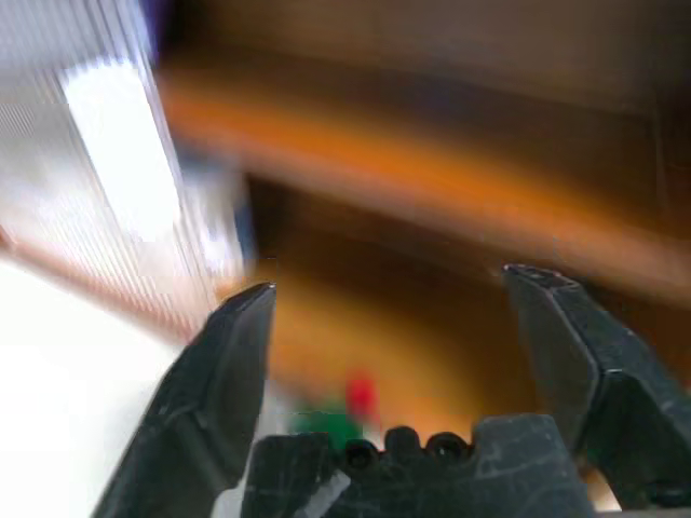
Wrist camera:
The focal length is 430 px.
The camera is separated from pixel (313, 436) by 6.7 centimetres.
The estimated depth of pixel (564, 420) from the camera is 7.6 centimetres.
From where the picture was taken, pixel (568, 437) is about 7.4 centimetres away.
The depth of pixel (358, 463) is 6.5 centimetres.
The real-world distance between pixel (409, 433) and pixel (358, 463) is approximately 1.0 centimetres.
